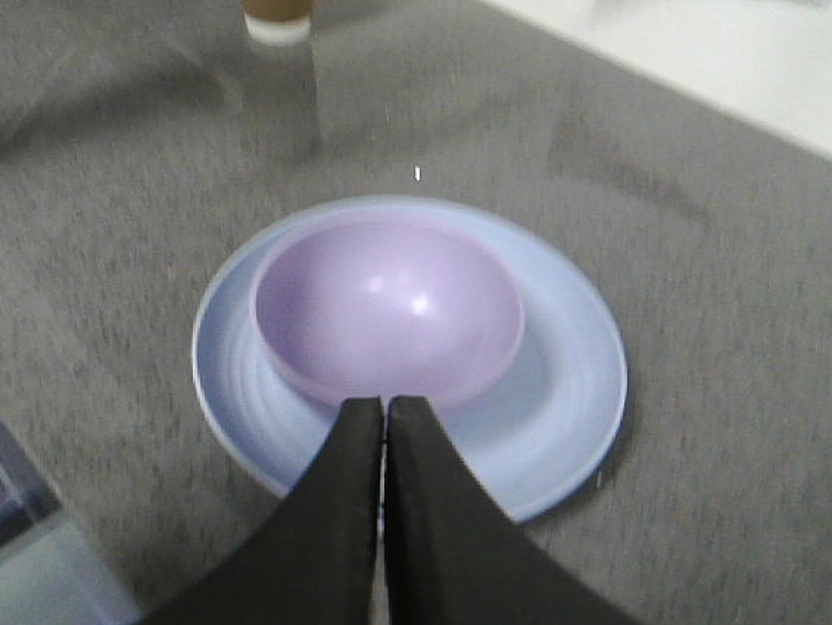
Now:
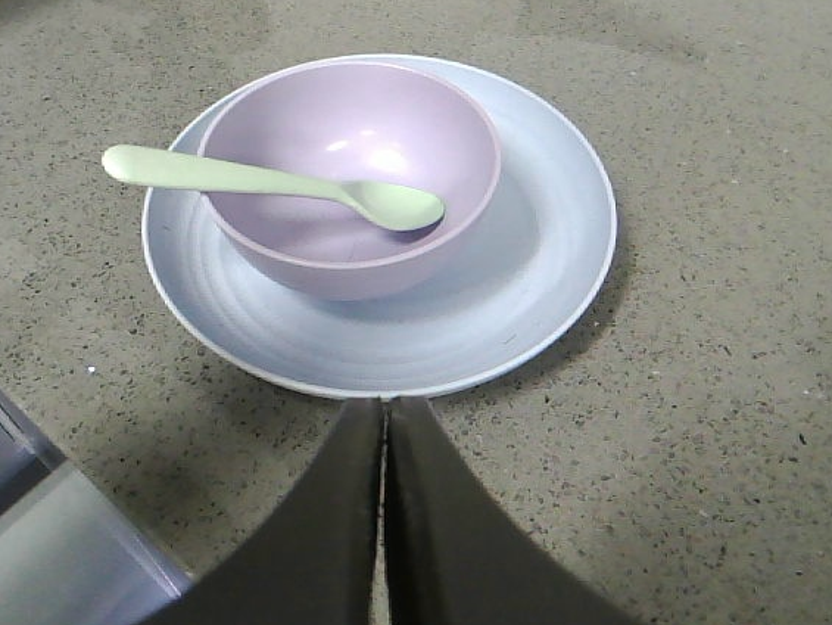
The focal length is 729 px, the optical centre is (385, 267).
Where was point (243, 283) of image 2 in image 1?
[275, 399]
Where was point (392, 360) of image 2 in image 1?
hidden
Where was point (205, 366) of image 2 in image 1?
[230, 476]
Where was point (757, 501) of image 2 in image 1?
out of view
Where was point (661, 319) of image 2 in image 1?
[661, 484]
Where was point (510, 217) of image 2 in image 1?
[527, 366]
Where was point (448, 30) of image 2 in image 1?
[485, 180]
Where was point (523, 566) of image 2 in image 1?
on the gripper
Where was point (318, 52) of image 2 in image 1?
[365, 186]
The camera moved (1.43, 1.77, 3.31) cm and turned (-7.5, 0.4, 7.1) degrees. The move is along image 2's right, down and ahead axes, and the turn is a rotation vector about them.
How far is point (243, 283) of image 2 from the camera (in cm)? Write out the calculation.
In image 1: (275, 399)
Lens distortion: small
With the camera's turn undone = (275, 399) rotated by (7.5, -0.4, -7.1) degrees = (283, 315)
Disparity in x = 283 - 243 = 40 px
Pixels from centre = 283 - 385 = -102 px
Depth = (focal length × move right - pixels from centre × move ahead) / disparity = (729 × 1.43 - (-102) × 3.31) / 40 = (1042.47 - (-337.62)) / 40 = 1380.09 / 40 = 34.5 cm
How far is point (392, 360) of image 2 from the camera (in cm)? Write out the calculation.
In image 1: hidden, so can't triangulate
Estimated depth ≈ 32.1 cm
